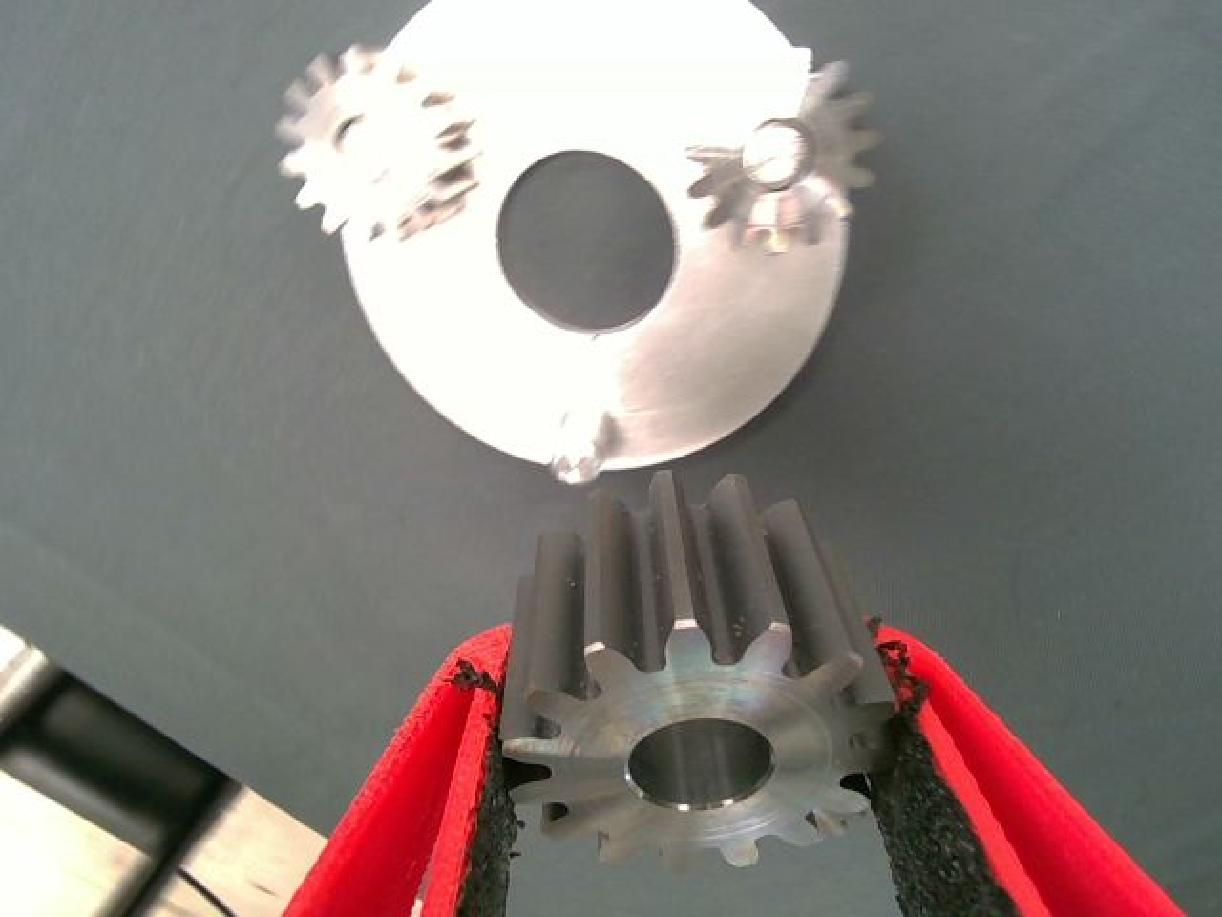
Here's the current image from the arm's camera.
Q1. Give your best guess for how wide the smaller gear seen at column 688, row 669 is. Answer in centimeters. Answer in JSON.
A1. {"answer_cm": 3.9}

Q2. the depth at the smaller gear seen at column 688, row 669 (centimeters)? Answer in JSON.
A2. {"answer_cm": 7.1}

